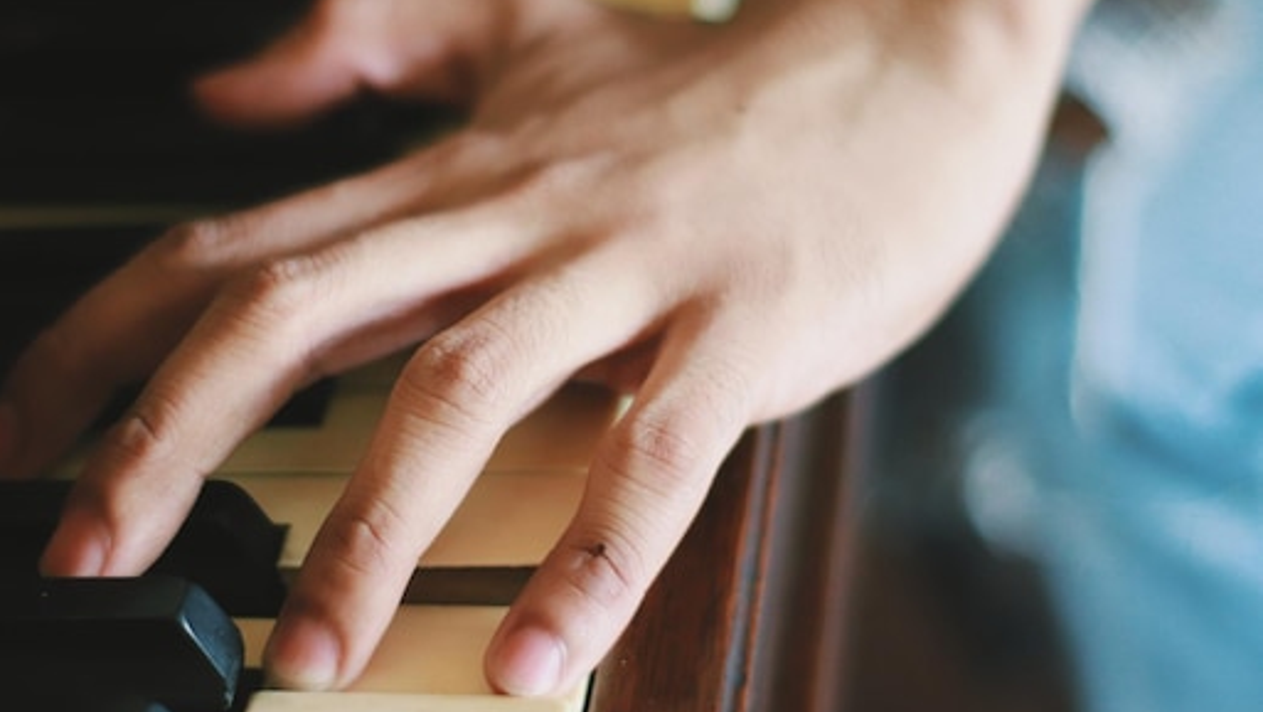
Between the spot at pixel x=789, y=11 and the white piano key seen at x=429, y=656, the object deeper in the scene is the spot at pixel x=789, y=11.
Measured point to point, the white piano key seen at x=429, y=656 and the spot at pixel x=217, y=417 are 50 mm apart.
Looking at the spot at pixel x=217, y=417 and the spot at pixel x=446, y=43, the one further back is the spot at pixel x=446, y=43.
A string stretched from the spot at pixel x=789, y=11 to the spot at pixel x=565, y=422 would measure 103 mm.
